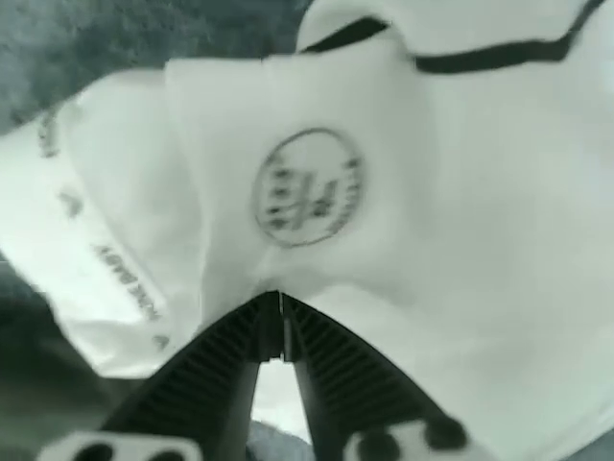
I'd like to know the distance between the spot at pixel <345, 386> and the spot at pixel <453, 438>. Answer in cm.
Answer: 2.9
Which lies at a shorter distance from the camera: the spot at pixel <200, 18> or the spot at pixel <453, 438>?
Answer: spot at pixel <453, 438>
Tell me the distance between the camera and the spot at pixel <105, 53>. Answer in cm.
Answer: 11.3
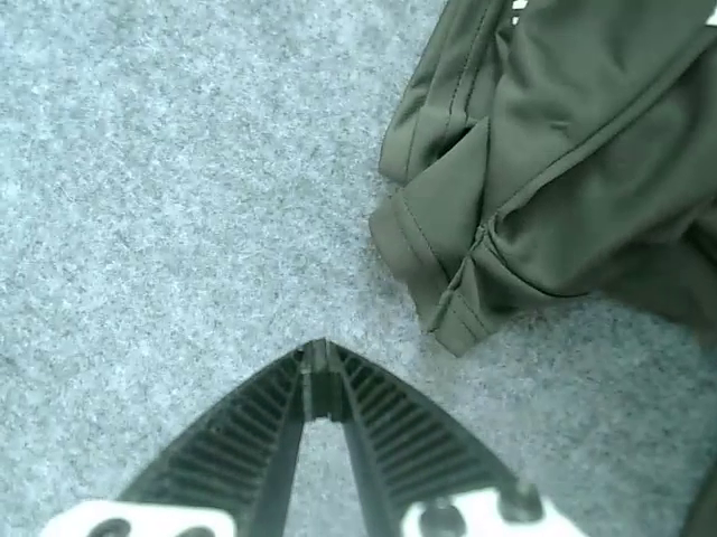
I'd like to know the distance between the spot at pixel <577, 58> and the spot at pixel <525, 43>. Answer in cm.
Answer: 1.8
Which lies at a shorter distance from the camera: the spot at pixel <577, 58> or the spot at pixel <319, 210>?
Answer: spot at pixel <577, 58>
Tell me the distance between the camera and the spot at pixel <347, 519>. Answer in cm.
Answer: 23.5
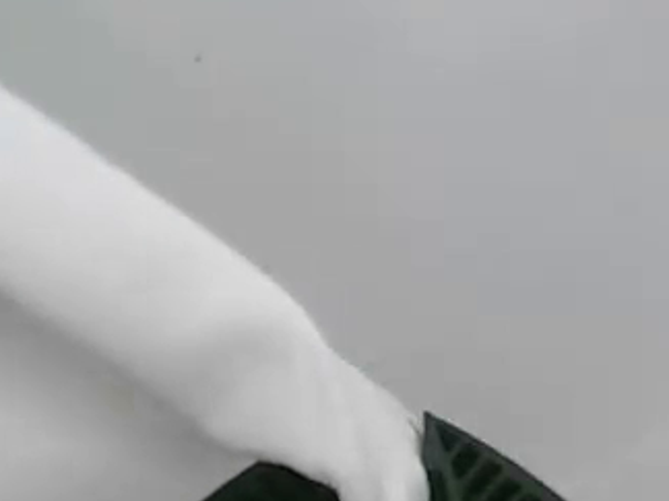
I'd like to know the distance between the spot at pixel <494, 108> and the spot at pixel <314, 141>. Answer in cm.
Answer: 10.3
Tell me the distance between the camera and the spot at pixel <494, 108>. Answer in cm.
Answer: 50.2
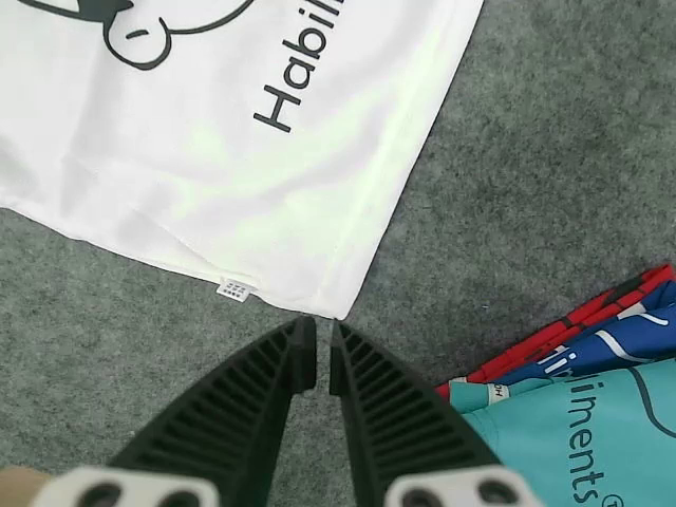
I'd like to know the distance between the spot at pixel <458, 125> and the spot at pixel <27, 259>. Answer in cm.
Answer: 22.1
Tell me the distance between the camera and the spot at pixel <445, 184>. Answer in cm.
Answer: 24.6
